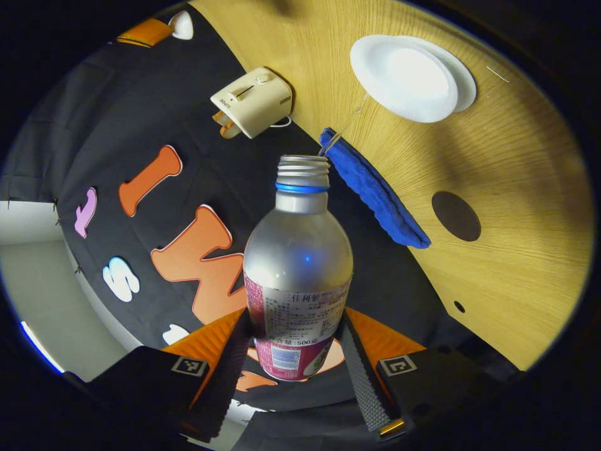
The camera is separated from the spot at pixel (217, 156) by 55.7 cm.
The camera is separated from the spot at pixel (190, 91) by 44.8 cm.
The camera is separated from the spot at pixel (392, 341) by 8.6 cm.
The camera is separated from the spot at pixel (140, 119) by 45.8 cm.
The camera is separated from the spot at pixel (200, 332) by 9.3 cm.
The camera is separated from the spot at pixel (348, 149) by 40.2 cm.
